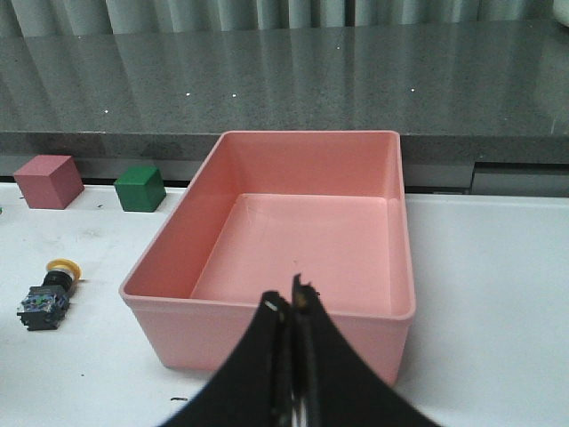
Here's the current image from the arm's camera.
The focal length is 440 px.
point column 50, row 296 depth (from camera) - 475 millimetres.
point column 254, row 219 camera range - 606 millimetres.
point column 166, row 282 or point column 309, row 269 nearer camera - Point column 166, row 282.
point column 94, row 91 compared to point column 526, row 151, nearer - Point column 526, row 151.
